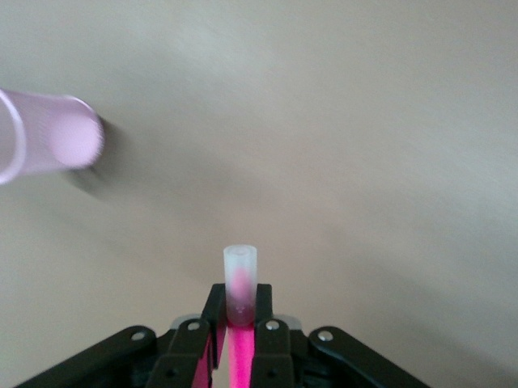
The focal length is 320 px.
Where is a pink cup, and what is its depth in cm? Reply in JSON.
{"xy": [49, 132], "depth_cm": 29.3}
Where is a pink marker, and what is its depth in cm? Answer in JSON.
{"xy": [239, 256], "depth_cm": 13.9}
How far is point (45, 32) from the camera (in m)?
0.348
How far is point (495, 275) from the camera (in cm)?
28.6
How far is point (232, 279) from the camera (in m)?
0.142
